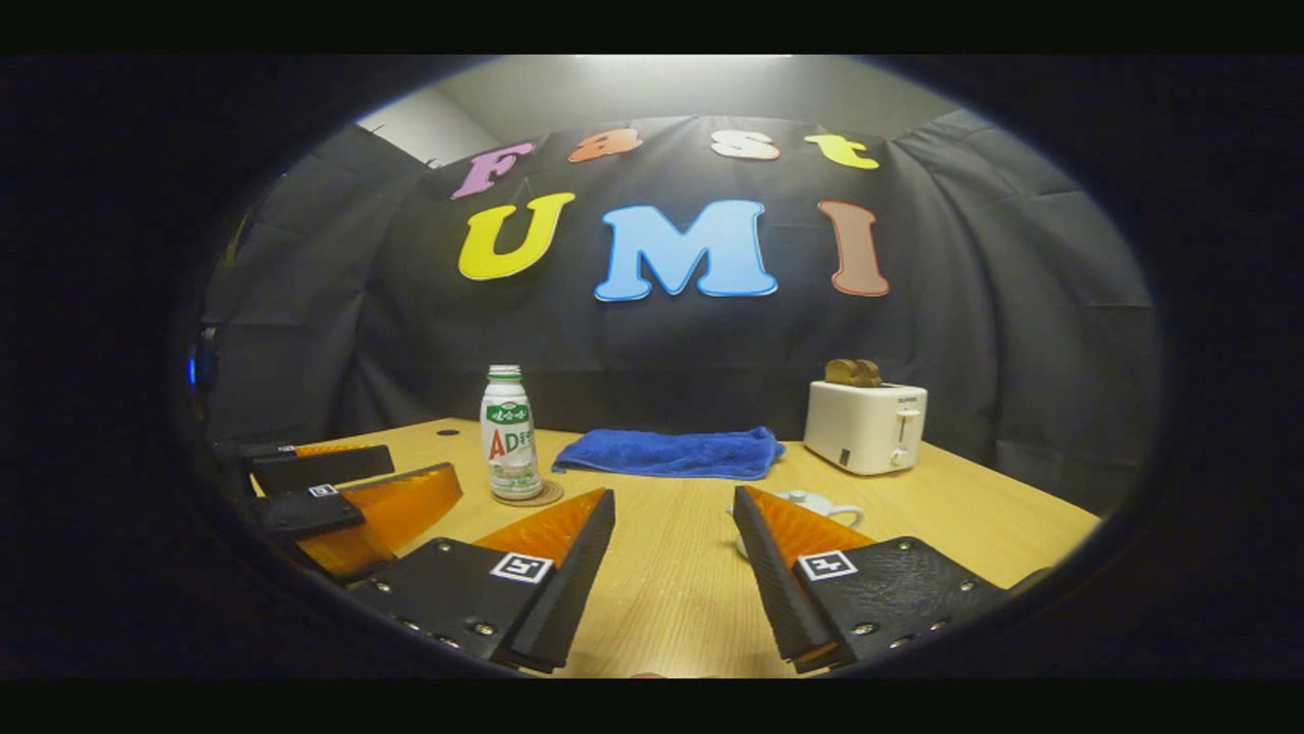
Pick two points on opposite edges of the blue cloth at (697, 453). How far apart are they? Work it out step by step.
Actual size ~ 34.5 cm
Edges: (560, 453), (782, 453)
Size in the image = 782 - 560 = 222 px
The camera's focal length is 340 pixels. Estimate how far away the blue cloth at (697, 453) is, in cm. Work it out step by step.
Distance from the camera = focal length * actual size / size in the image = 340 * 34.5 / 222 = 52.8 cm
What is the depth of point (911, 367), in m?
0.563
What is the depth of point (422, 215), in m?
0.712
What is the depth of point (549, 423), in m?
0.721
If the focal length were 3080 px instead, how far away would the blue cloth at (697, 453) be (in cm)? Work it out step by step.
Distance from the camera = focal length * actual size / size in the image = 3080 * 34.5 / 222 = 478.6 cm
